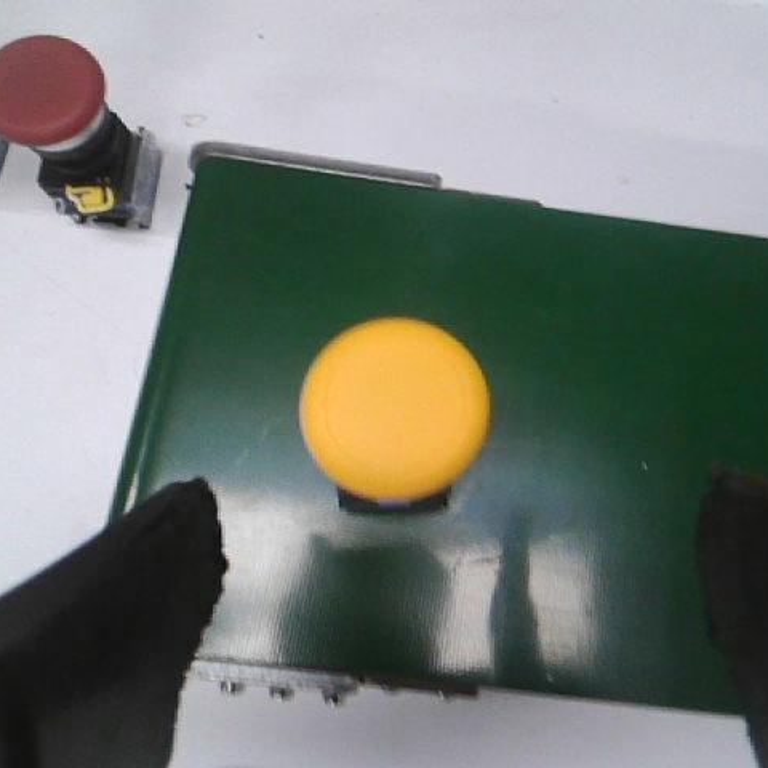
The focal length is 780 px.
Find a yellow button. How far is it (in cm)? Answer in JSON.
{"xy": [394, 400], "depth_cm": 16.4}
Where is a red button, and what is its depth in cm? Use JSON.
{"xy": [42, 84], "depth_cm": 24.6}
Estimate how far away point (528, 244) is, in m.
0.248
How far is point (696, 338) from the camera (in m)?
0.245
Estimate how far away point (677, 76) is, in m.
0.347
